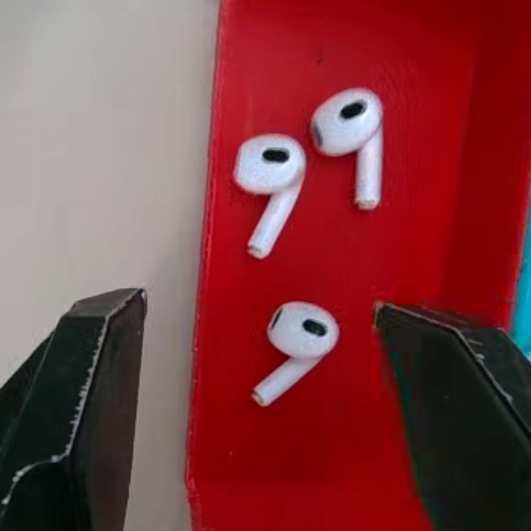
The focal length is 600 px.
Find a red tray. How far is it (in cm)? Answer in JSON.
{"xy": [457, 188], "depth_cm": 17.4}
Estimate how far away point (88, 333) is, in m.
0.076
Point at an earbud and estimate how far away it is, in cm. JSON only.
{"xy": [302, 331], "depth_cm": 16.3}
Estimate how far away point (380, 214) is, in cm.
17.4
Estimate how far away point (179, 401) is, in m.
0.175
